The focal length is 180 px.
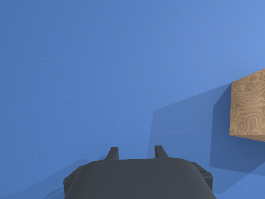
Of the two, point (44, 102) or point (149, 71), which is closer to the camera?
point (44, 102)

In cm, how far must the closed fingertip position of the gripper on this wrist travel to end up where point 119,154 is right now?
2.1

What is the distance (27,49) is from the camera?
18.5 cm

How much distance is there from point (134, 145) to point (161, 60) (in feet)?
0.333

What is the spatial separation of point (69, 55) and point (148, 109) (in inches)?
4.08

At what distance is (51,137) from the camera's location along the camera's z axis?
0.171 m

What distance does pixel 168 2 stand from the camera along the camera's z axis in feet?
0.731

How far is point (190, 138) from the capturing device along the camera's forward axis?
191mm

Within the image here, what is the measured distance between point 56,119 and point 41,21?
0.110 meters

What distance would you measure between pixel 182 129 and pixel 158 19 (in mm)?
135

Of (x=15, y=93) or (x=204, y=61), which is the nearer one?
(x=15, y=93)

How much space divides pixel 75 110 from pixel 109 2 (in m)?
0.135

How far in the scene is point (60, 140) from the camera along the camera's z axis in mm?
172

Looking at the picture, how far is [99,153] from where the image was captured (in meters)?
0.174

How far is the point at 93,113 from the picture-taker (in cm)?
18.2

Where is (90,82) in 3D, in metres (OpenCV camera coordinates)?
(-0.045, -0.018, 0.187)

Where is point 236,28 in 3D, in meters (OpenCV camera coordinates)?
(0.137, -0.093, 0.230)

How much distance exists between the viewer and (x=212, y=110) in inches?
7.94

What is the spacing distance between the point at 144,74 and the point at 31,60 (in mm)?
120

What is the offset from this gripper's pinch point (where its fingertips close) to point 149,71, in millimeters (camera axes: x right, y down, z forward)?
(16, -82, 34)

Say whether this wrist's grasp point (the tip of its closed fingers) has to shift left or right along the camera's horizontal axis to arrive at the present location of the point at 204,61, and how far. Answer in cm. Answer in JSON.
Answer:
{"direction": "right", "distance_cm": 8.3}

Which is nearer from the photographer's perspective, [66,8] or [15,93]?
[15,93]

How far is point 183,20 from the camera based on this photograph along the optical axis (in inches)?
8.69

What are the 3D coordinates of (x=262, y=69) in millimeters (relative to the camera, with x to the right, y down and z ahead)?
(126, -29, 170)
